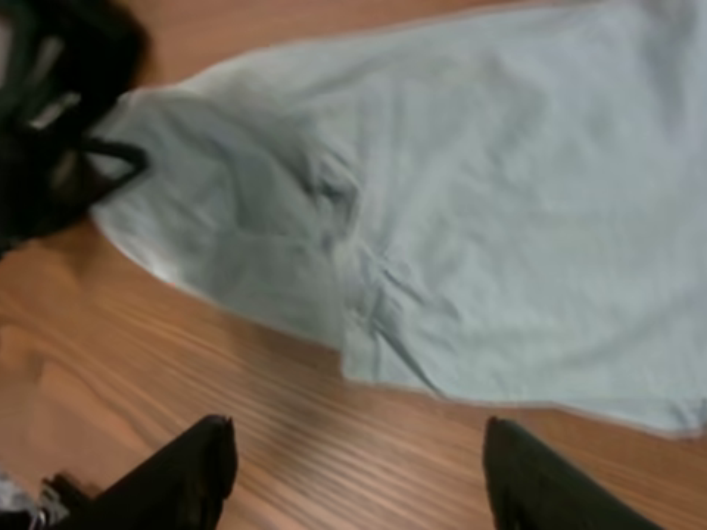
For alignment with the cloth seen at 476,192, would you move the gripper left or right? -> Right
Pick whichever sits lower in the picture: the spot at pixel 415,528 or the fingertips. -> The spot at pixel 415,528
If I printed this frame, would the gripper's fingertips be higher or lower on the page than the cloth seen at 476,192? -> Lower
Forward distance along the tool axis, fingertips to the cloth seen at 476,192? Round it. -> 20 cm
